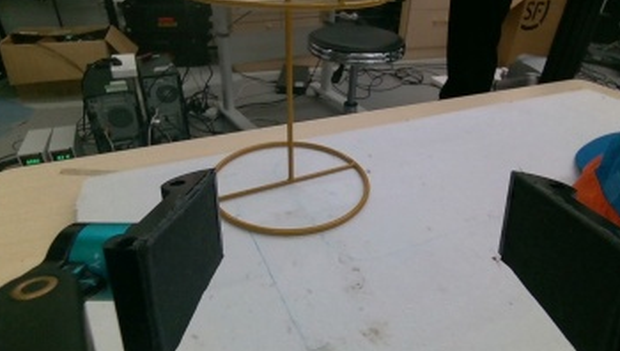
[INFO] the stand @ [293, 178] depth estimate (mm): 392
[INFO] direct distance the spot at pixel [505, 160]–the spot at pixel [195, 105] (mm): 1841
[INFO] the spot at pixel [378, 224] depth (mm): 340
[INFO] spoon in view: No.
